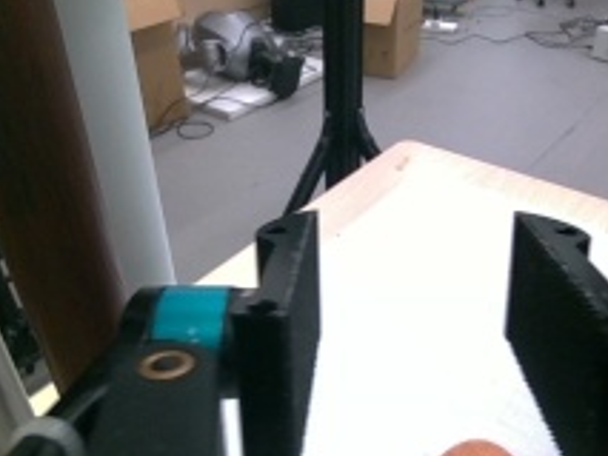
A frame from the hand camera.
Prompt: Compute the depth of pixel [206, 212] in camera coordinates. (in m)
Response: around 1.964 meters

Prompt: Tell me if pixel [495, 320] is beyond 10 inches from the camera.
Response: yes

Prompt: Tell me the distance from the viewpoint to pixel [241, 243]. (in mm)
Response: around 1820 millimeters

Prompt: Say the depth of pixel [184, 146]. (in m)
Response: around 2.322 meters

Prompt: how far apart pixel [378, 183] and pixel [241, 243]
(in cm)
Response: around 102.8 centimeters

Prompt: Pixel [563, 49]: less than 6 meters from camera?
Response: yes

